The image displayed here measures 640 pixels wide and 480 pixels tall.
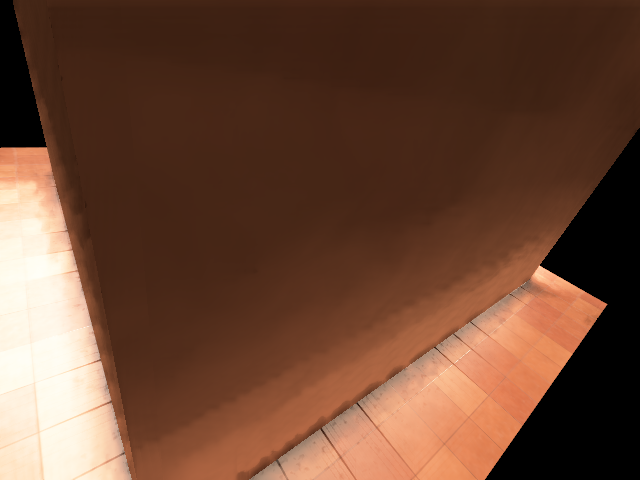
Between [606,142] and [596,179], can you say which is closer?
[606,142]

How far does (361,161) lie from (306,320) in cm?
63.0

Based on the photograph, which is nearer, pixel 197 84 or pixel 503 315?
pixel 197 84

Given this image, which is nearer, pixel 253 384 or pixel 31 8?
pixel 31 8

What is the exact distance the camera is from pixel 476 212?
1.707 metres

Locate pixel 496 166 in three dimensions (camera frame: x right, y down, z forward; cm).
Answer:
(85.0, -35.4, 153.7)

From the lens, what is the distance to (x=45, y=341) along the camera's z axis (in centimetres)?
217.7

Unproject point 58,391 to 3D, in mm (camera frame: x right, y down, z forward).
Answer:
(-1585, 918, 1934)

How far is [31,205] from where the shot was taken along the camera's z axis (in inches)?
133.06

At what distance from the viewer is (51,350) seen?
7.002ft

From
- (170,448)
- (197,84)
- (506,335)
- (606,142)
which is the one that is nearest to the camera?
(197,84)

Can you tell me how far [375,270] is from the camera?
133.9 cm

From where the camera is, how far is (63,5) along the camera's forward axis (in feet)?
1.318

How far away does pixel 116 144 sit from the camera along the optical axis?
518 millimetres

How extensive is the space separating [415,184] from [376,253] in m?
0.302

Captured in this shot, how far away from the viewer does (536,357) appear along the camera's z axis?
310.3cm

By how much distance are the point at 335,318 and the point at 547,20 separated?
4.396ft

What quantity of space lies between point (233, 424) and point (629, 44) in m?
2.797

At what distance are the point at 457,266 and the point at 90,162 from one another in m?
1.974

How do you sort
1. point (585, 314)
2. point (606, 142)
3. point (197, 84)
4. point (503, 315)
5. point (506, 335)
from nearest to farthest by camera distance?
point (197, 84)
point (606, 142)
point (506, 335)
point (503, 315)
point (585, 314)

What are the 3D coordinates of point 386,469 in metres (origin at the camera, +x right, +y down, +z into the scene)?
(0.410, 1.414, 1.967)

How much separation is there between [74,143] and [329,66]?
494mm

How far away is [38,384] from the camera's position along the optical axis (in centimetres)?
194.3
